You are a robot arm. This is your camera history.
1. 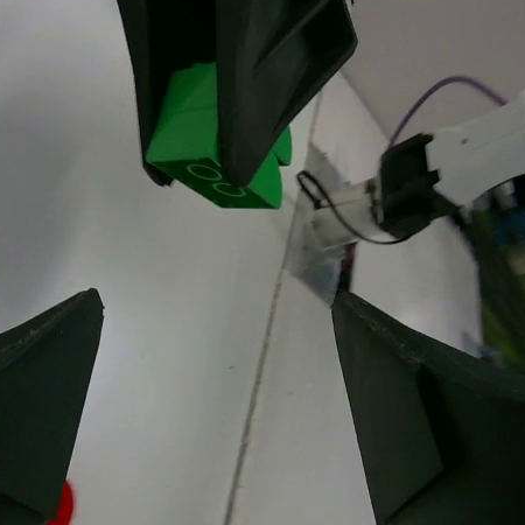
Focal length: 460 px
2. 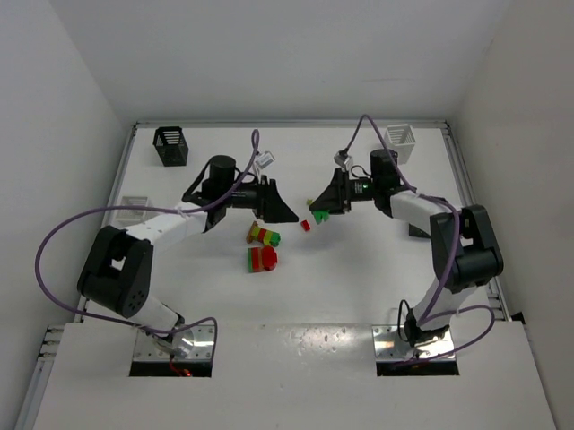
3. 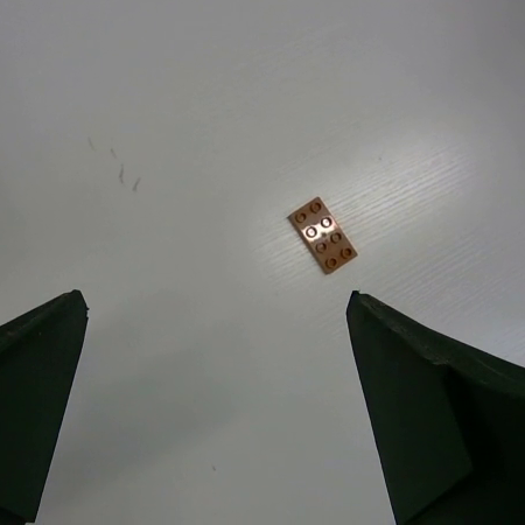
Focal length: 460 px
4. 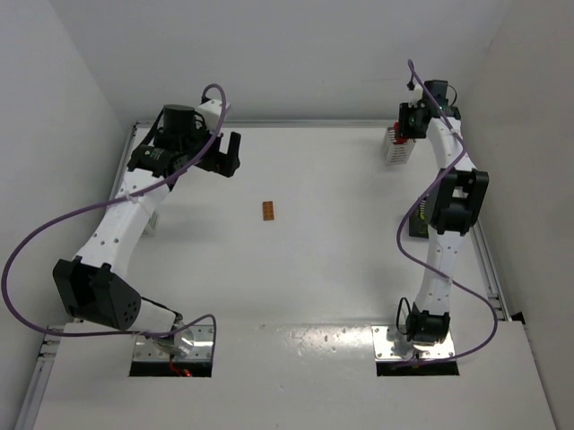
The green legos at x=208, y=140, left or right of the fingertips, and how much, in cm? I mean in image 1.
left by 0.2

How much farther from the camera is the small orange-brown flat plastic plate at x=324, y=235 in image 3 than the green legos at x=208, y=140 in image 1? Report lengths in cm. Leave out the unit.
25.3

